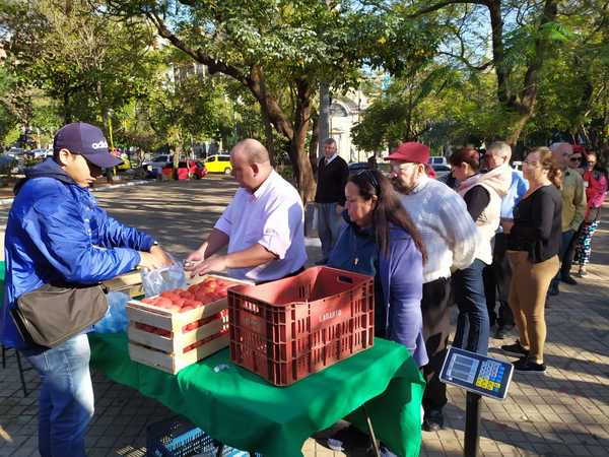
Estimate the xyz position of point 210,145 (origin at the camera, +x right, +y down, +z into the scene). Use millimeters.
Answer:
(-12332, -10865, 62438)

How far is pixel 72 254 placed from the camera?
7.12ft

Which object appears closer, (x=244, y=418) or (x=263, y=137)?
(x=244, y=418)

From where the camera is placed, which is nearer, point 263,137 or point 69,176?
point 69,176

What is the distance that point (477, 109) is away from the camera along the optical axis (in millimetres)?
8383

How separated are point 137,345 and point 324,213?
5.68 m

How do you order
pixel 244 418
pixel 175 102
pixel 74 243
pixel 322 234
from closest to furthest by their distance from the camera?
pixel 244 418 < pixel 74 243 < pixel 322 234 < pixel 175 102

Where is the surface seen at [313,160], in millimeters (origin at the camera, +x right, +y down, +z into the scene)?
(235, -1841, 12969)

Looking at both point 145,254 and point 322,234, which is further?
point 322,234

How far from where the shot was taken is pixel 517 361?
4309 mm

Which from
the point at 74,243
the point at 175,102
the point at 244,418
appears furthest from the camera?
the point at 175,102

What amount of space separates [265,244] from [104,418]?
6.17 ft

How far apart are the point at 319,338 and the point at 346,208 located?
91cm

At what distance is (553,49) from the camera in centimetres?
573

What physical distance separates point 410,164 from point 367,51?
536 centimetres

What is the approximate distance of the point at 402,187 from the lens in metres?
3.14

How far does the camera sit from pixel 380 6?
8.03 m

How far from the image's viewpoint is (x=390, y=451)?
112 inches

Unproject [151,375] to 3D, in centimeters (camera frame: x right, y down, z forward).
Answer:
(-73, 70, 226)

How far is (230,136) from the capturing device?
47906 mm

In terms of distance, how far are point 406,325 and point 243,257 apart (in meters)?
1.05

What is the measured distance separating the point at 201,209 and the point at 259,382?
13832 mm

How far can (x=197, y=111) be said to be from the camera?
101ft
